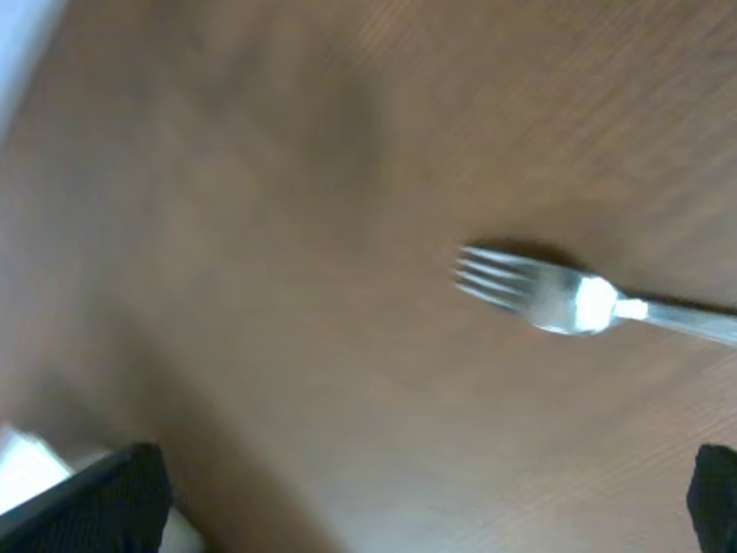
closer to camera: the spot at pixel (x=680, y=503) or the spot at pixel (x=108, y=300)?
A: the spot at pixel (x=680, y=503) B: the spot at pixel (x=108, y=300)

A: the spot at pixel (x=680, y=503)

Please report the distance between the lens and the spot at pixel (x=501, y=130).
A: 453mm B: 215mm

B: 215mm

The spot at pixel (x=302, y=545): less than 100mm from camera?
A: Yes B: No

B: No

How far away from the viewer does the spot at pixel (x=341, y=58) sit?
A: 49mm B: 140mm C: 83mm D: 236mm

D: 236mm

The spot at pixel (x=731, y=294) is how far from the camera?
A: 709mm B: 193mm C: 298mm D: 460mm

B: 193mm

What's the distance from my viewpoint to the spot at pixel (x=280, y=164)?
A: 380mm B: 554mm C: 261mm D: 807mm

C: 261mm

